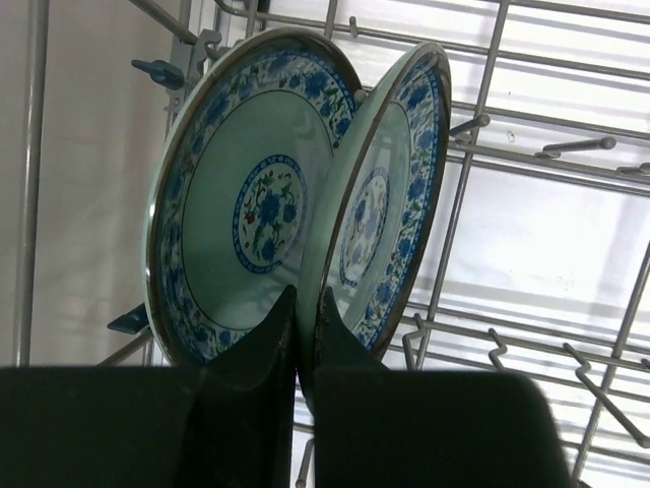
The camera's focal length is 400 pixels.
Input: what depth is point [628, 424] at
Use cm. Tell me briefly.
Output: Maybe 16.0 cm.
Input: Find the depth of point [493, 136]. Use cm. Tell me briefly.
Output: Around 23.5 cm.
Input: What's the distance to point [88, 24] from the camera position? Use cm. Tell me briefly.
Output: 23.9 cm or so.
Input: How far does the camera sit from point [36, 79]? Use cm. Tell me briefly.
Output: Roughly 11.1 cm.
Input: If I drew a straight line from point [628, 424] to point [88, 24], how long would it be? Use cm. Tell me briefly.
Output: Around 34.6 cm, point to point.
